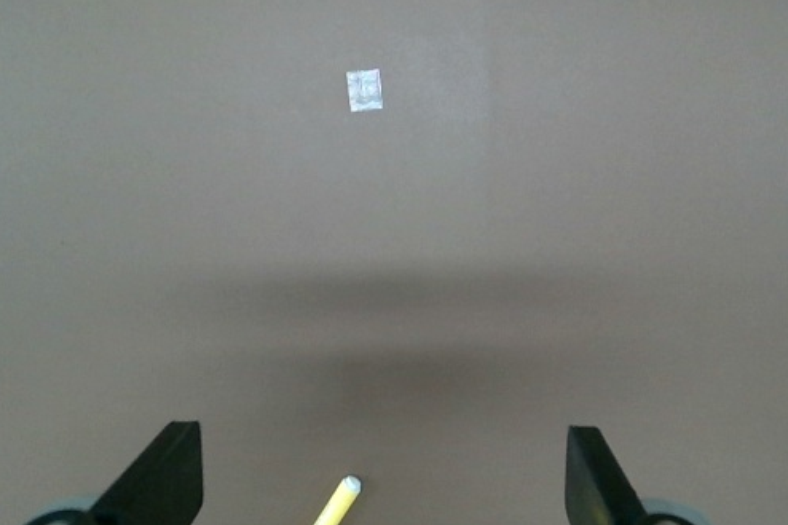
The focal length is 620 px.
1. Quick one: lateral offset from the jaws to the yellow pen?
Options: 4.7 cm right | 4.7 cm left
4.7 cm left
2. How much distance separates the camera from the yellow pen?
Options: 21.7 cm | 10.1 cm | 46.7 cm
46.7 cm
